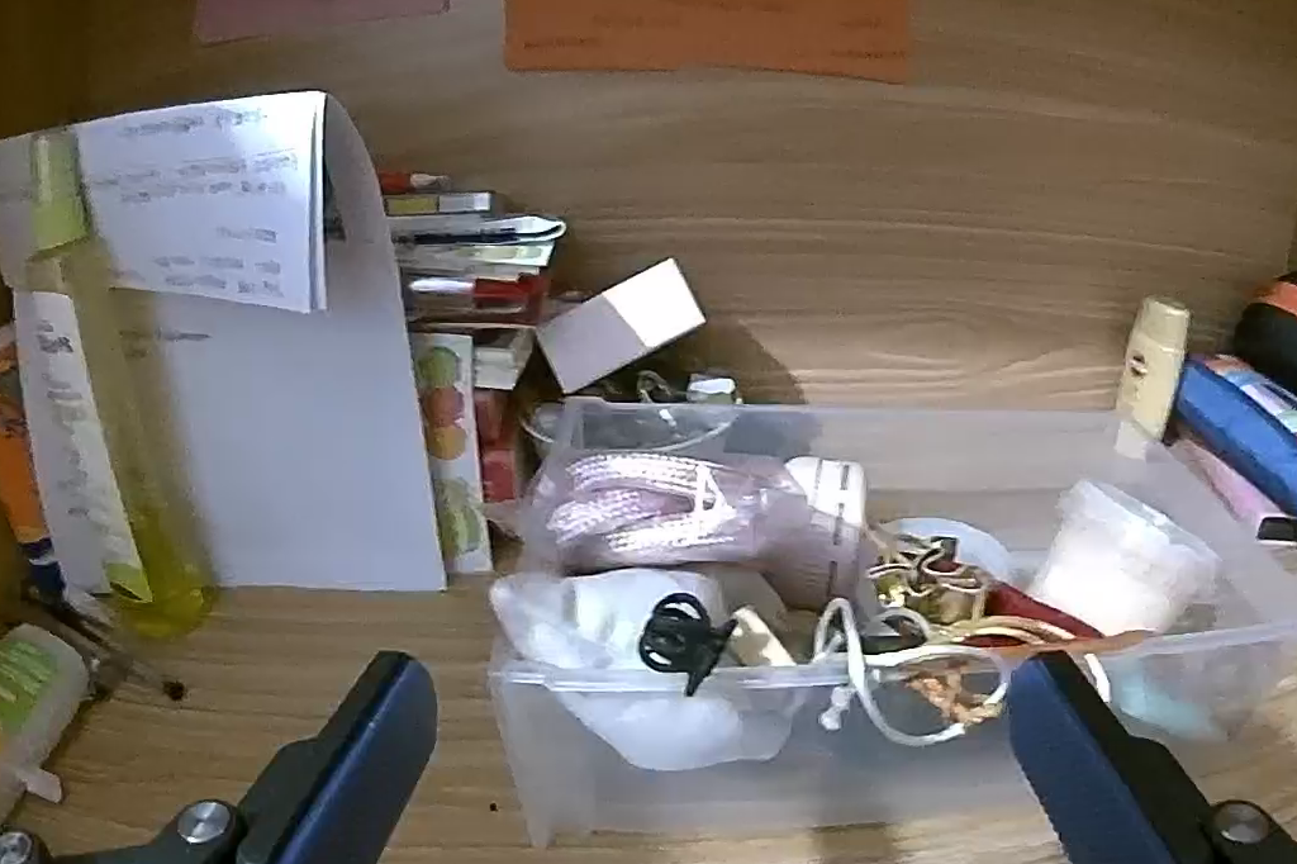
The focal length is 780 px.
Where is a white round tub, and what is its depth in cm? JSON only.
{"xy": [1117, 568], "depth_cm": 22.9}
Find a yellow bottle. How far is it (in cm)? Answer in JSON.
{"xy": [142, 454], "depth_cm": 26.3}
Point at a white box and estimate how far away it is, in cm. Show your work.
Location: (623, 321)
Opposite edges: (547, 362), (690, 291)
Size in the image = √((690 − 547)² + (362 − 291)²) = 160 px
Physical size ≈ 7.2 cm
Distance from the camera = focal length × physical size ÷ size in the image = 780 × 7.2 ÷ 160 = 35.1 cm
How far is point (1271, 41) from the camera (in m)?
0.371
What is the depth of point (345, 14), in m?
0.319
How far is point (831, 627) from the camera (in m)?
0.203
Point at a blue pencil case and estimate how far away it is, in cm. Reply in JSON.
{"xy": [1295, 454], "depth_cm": 33.4}
